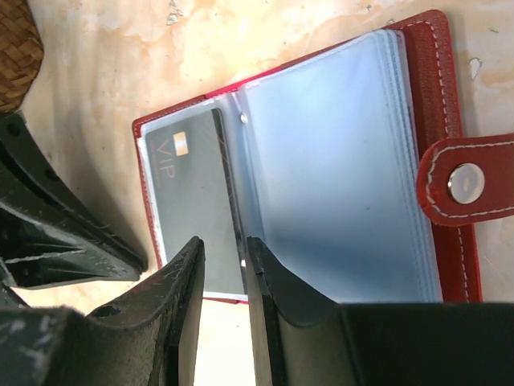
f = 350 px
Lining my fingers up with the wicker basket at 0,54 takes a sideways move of 16.3 cm to the left.
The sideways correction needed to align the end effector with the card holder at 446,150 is 6.0 cm to the right.
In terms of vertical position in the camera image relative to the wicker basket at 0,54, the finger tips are further down.
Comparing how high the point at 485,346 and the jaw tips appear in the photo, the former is lower.
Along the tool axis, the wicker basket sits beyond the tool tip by 15.4 cm.
